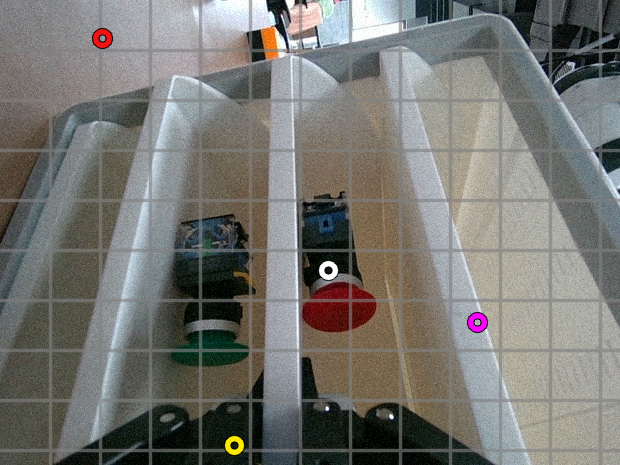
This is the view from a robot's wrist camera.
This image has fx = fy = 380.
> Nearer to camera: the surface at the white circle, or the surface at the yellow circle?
surface at the yellow circle
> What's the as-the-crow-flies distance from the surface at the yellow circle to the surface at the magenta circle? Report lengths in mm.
87
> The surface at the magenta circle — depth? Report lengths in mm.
129
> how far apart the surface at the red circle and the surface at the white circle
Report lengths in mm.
276
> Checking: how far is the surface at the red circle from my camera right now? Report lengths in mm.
303
